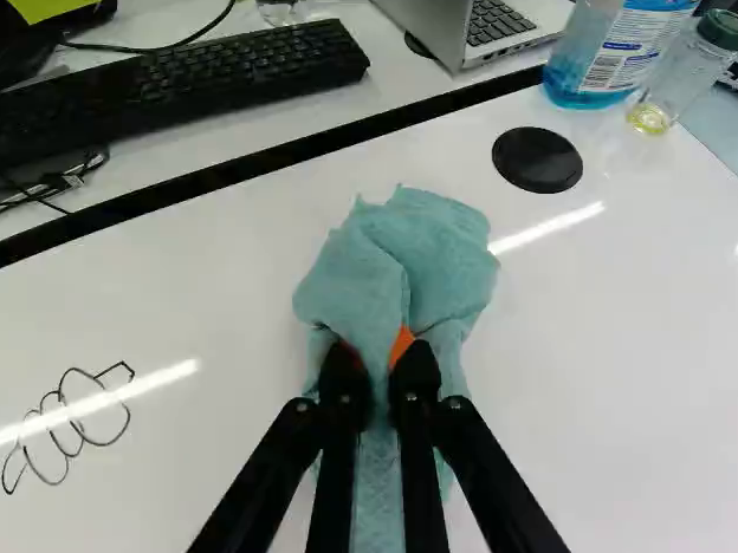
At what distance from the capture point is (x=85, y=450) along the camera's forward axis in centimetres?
18.9

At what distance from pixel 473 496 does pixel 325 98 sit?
37.6 cm

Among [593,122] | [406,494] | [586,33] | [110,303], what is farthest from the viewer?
[593,122]

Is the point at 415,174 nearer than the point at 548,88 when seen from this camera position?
Yes

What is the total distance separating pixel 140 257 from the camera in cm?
25.4

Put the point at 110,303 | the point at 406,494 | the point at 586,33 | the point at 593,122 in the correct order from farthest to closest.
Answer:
the point at 593,122 > the point at 586,33 > the point at 110,303 > the point at 406,494

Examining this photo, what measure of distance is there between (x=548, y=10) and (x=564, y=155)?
0.245 meters

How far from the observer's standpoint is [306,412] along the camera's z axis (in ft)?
0.389

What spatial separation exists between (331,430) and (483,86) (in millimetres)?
393

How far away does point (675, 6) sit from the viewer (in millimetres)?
223

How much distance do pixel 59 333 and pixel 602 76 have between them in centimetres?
54.7

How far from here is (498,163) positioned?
0.938ft

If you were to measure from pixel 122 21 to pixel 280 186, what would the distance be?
0.406m

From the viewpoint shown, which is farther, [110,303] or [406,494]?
[110,303]

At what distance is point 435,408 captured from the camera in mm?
122

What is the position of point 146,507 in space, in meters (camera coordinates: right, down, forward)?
(-0.143, 0.148, 0.176)

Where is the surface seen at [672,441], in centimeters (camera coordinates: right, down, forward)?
(21.2, 11.6, 18.1)

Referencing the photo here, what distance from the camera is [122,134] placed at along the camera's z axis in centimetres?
30.1

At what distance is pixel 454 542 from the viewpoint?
0.541 ft

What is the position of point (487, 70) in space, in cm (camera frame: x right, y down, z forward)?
(14.3, -24.9, 33.9)

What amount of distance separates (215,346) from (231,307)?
0.032 meters

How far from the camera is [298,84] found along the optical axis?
316 mm

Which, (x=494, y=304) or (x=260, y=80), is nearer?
(x=494, y=304)
